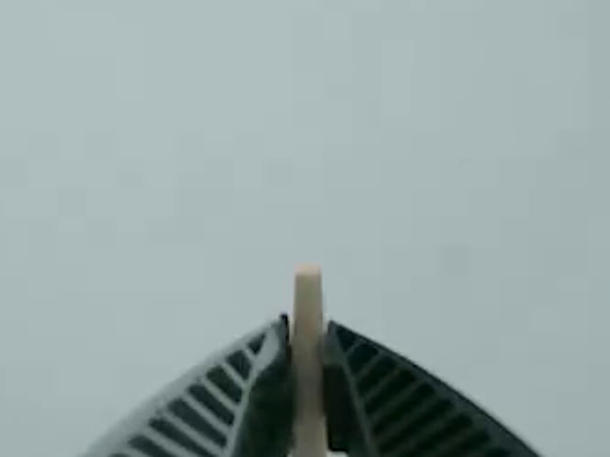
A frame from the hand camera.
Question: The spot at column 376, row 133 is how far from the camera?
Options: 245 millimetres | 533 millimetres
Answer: 533 millimetres

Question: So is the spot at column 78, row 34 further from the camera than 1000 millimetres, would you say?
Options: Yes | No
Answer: No

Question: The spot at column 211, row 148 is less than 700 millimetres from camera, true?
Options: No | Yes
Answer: Yes

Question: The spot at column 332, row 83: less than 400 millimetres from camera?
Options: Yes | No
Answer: No

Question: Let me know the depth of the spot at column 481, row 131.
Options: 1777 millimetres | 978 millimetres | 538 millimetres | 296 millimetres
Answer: 538 millimetres

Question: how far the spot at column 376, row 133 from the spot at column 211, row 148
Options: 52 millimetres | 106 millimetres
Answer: 106 millimetres

